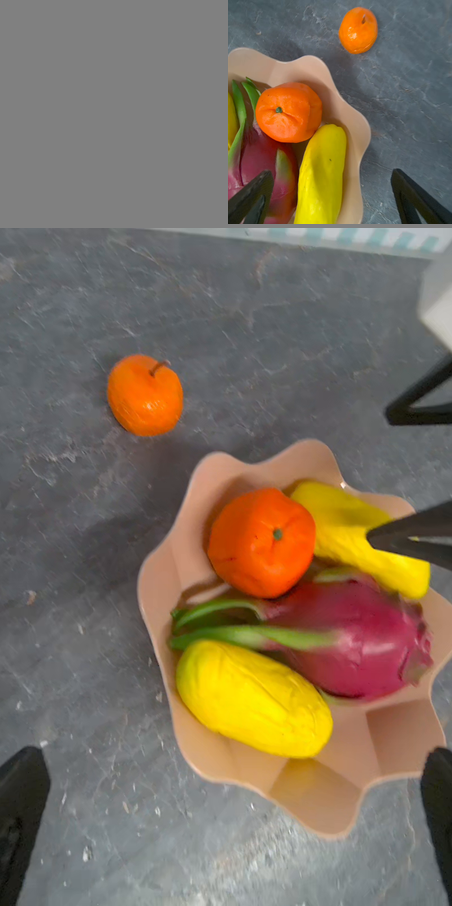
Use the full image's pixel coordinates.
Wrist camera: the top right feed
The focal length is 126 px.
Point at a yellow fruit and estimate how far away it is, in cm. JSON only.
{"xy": [320, 174], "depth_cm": 12.7}
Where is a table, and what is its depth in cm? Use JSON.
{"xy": [446, 116], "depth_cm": 21.3}
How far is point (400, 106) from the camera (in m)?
0.21
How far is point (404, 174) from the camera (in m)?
0.08
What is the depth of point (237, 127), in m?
0.16
